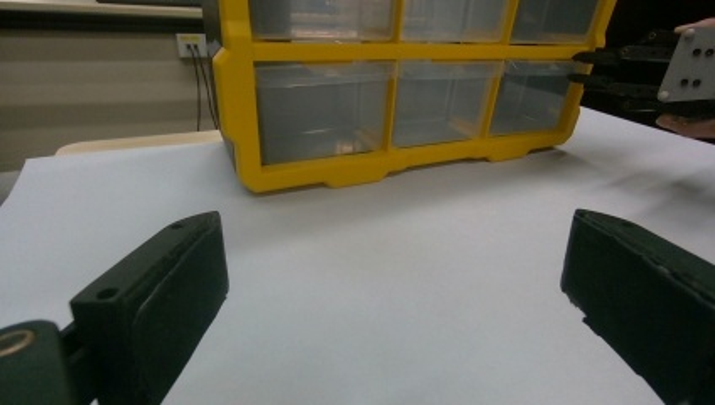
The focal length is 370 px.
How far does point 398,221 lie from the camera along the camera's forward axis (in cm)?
28.9

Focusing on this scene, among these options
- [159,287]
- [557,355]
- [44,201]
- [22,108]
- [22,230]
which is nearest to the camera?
[159,287]

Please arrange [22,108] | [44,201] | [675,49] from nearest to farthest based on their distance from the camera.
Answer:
[44,201] < [675,49] < [22,108]

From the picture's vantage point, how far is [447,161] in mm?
393

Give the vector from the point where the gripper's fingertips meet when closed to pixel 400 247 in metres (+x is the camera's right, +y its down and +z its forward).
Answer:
(0.021, 0.024, 0.147)

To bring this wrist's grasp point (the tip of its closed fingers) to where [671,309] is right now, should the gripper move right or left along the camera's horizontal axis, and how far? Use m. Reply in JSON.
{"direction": "right", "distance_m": 0.048}

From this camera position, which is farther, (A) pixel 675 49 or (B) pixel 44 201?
(A) pixel 675 49

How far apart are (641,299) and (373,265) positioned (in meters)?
0.176

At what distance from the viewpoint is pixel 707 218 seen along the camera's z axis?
326 mm

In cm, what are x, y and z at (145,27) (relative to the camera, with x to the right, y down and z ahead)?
(-80.5, -66.4, 137.8)

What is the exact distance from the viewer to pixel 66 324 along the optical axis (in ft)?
0.607

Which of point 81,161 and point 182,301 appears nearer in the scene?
point 182,301

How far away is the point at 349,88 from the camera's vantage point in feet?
1.004

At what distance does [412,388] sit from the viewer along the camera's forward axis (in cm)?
16.8

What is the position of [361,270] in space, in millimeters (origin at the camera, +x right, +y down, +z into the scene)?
(2, 44, 237)

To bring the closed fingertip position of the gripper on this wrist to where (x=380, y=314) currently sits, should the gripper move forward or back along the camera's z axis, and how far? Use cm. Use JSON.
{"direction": "forward", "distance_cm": 9.2}

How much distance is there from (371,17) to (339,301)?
0.212 m

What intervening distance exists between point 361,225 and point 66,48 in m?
1.579

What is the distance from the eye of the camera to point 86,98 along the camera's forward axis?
4.602 feet

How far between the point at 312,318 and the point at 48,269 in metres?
0.164

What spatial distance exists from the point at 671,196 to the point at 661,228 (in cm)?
8.1

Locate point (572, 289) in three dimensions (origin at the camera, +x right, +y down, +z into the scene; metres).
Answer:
(0.055, 0.022, 0.094)

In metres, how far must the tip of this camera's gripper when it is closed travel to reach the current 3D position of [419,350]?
0.102

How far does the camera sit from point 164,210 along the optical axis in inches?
11.04

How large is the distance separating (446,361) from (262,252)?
0.134 metres

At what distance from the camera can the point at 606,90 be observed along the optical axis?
36.4 cm
